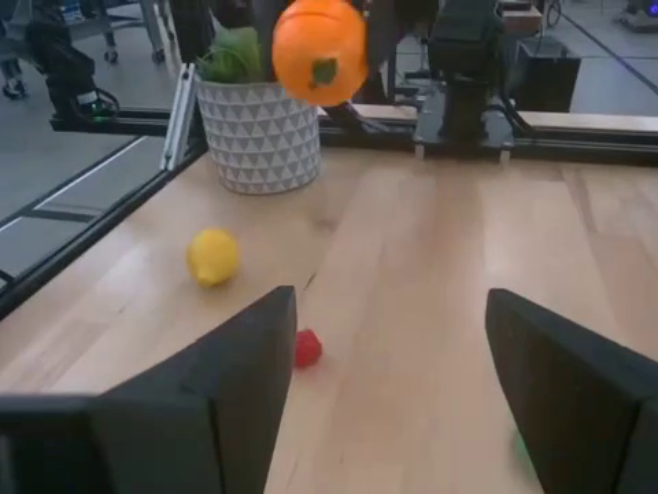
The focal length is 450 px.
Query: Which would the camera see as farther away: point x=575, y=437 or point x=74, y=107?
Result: Point x=74, y=107.
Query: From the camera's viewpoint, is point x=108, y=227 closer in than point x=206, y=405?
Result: No.
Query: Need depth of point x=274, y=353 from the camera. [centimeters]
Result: 8 cm.
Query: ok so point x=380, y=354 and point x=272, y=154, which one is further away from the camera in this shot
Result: Point x=272, y=154.
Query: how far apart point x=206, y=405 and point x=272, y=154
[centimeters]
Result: 45 cm.
